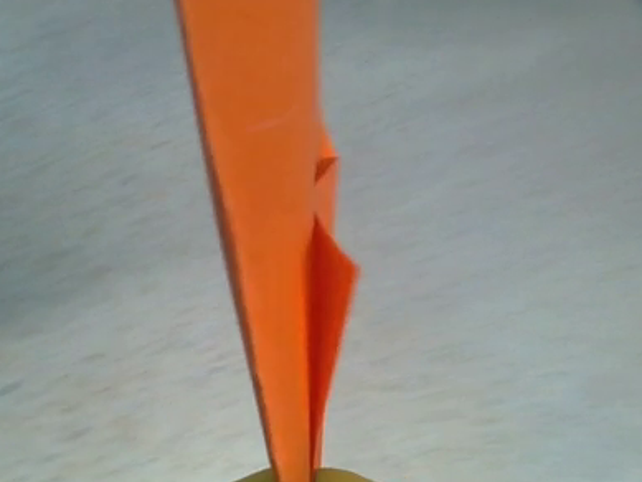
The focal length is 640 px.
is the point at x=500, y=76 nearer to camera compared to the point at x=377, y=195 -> No
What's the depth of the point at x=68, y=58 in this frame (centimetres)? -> 35.7 centimeters
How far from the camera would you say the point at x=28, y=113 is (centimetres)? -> 33.7 centimeters
